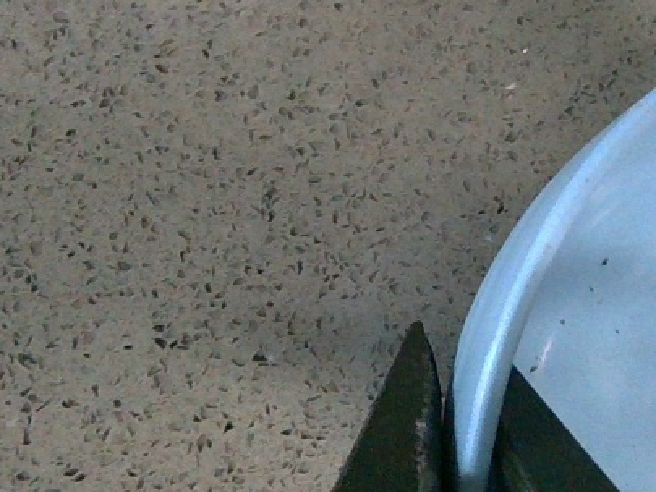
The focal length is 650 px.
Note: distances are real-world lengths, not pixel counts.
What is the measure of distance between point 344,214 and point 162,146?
0.046 m

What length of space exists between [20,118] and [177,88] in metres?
0.036

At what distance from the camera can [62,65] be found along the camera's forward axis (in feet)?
0.508

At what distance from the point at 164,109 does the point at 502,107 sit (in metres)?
0.086

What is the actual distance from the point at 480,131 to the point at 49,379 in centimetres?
11.8

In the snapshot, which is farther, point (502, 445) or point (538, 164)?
point (538, 164)

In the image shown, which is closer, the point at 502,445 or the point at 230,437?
the point at 502,445

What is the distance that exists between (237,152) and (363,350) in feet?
0.185

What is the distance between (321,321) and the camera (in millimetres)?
155

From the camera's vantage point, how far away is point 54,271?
0.489 ft

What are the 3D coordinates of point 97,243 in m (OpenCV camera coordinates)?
(-0.052, -0.001, 0.151)

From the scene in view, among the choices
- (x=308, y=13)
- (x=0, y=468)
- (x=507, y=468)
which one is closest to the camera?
(x=507, y=468)

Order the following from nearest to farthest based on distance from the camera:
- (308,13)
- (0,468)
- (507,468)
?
(507,468) < (0,468) < (308,13)

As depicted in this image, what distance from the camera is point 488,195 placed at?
0.164 metres

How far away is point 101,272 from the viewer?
0.150m

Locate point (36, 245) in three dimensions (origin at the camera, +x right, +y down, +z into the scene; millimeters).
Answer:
(-65, 0, 149)

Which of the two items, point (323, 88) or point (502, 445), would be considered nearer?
point (502, 445)

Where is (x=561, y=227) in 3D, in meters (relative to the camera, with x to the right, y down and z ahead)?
(0.027, -0.002, 0.074)

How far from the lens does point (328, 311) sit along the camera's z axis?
0.511 ft

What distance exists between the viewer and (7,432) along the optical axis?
0.474 feet

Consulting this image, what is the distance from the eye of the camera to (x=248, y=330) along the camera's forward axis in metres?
0.153

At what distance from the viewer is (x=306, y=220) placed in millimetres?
158

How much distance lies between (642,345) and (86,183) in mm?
126
